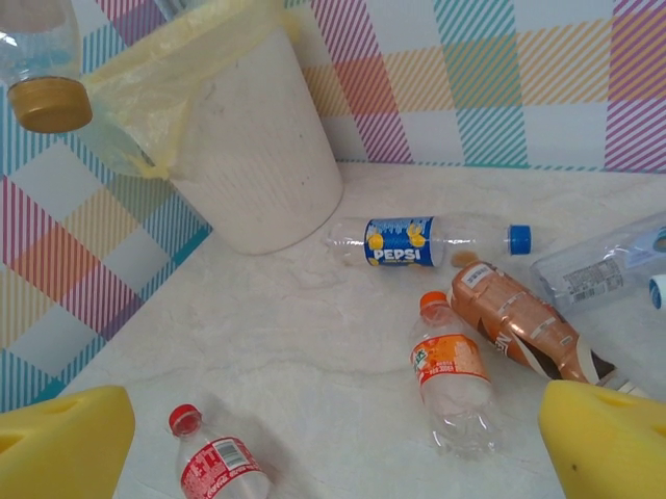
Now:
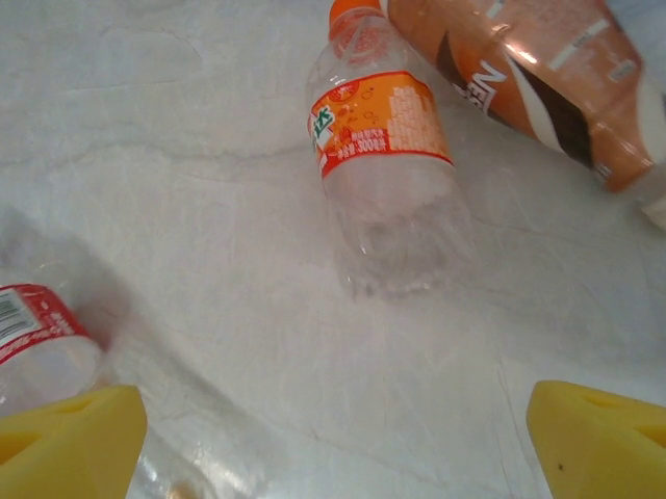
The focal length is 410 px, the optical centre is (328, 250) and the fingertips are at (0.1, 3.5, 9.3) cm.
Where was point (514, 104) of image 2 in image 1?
[518, 352]
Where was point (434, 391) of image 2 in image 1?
out of view
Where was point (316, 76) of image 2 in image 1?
[414, 332]
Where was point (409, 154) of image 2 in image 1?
[465, 374]
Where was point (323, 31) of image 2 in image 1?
[415, 309]
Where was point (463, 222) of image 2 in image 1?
[499, 415]
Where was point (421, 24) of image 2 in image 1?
[468, 312]
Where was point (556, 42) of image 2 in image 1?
[531, 326]
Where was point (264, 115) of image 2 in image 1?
[380, 350]
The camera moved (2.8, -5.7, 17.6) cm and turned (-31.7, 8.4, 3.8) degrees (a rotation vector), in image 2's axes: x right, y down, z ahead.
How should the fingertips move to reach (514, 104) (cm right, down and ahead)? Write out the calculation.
Match in image 1: (518, 352)
Lens distortion: small
Corrected for the turn = (518, 352) rotated by (31.7, -8.4, -3.8) degrees = (450, 109)
Parallax in x = 450 - 514 = -64 px
Pixels from centre = 450 - 328 = 122 px
Depth = (focal length * move right - pixels from centre * move ahead) / parallax = (410 * 2.8 - 122 * 17.6) / (-64) = (1148 - 2147.2) / (-64) = -999.2 / (-64) = 15.6 cm
Right of the camera = (x - centre x) * depth / focal length = (514 - 328) * 15.6 / 410 = 7.1 cm
Down from the camera = (y - centre y) * depth / focal length = (104 - 250) * 15.6 / 410 = -5.6 cm
Offset = (right, down, depth) - fingertips = (7.1, -5.6, 15.6) - (0.1, 3.5, 9.3) = (7.0, -9.1, 6.3) cm
Would the fingertips close on that exact spot? no
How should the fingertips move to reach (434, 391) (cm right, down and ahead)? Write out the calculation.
Match in image 1: out of view, so can't triangulate
Depth: about 18.4 cm
Right of the camera = (x - centre x) * depth / focal length = (434 - 328) * 18.4 / 410 = 4.8 cm
Down from the camera = (y - centre y) * depth / focal length = (391 - 250) * 18.4 / 410 = 6.3 cm
Offset = (right, down, depth) - fingertips = (4.8, 6.3, 18.4) - (0.1, 3.5, 9.3) = (4.7, 2.8, 9.1) cm
Would the fingertips close on that exact spot? no
